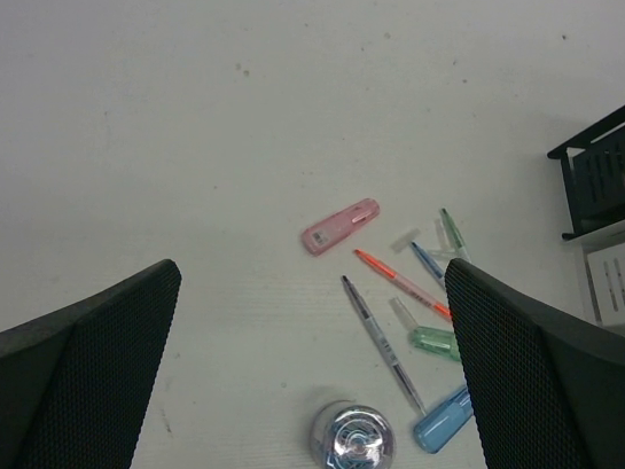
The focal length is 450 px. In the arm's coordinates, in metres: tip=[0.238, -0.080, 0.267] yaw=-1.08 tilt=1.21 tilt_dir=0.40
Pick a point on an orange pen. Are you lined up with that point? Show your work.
Orange pen: pixel (407, 286)
Where the gripper would land if lowered vertically: (251, 350)
Error right in the picture ~ 0.146 m
Error up in the picture ~ 0.061 m
Picture right, in the arm's axes = (cos(yaw), sin(yaw)) = (cos(-1.08), sin(-1.08)) = (0.471, -0.882)
Picture up, in the arm's axes = (-sin(yaw), cos(yaw)) = (0.882, 0.471)
Move = error right * picture right + error up * picture up = 0.146 * (0.471, -0.882) + 0.061 * (0.882, 0.471) = (0.123, -0.100) m
Goal = tip + move = (0.238, -0.080) + (0.123, -0.100) = (0.361, -0.180) m
Distance to move = sqrt(0.123**2 + (-0.100)**2) = 0.159 m
Lined up (within 0.02 m)? 0.159 >= 0.02, so no
